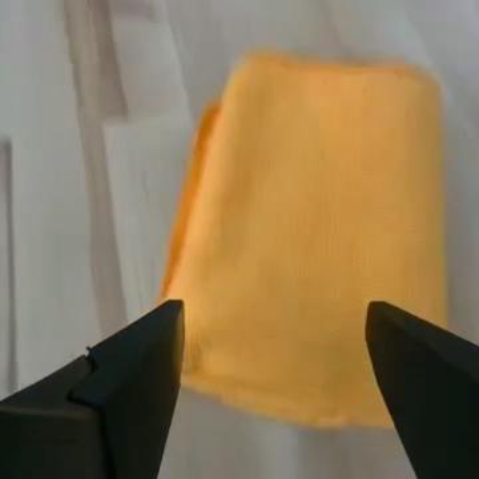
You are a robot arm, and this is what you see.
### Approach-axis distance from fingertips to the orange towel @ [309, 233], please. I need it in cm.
I'd say 4.9 centimeters.

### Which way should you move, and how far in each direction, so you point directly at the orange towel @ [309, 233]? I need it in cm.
Just 1.5 centimeters to the right and 0.6 centimeters up.

